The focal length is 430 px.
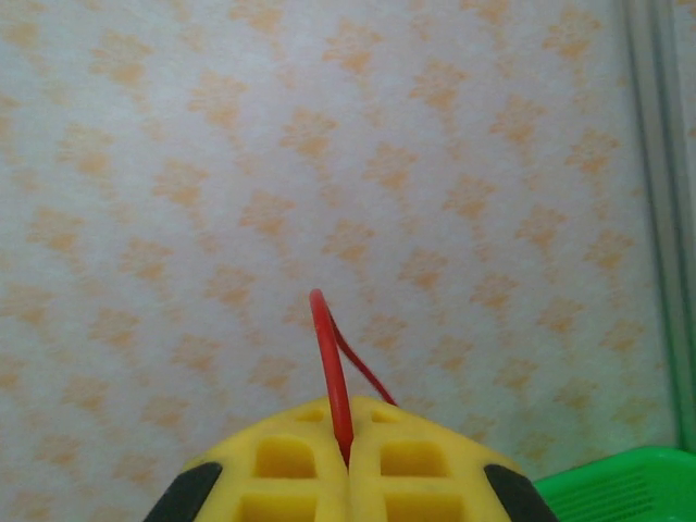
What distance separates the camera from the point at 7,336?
0.47 metres

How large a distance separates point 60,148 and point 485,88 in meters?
0.43

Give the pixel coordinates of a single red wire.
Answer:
(330, 359)

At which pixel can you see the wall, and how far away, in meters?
[326, 141], 0.441 meters

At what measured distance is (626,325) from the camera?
1.764 ft

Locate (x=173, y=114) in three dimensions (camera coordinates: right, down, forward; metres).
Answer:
(-0.178, -0.142, 0.421)

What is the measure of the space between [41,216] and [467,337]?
0.49m

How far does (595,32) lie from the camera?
0.43 meters

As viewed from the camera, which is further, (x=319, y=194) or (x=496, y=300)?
(x=496, y=300)

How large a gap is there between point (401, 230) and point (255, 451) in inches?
16.54

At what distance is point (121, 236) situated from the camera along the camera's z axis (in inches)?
17.78

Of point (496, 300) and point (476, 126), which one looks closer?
point (476, 126)

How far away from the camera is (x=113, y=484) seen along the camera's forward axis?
544 mm

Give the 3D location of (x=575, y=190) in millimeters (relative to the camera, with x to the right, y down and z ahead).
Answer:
(253, -75, 479)

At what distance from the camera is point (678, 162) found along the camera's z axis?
1.453ft

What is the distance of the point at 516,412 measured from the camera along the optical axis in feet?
1.85

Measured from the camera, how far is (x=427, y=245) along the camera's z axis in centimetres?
48.5

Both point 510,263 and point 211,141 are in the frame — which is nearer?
point 211,141

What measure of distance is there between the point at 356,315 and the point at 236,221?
174mm
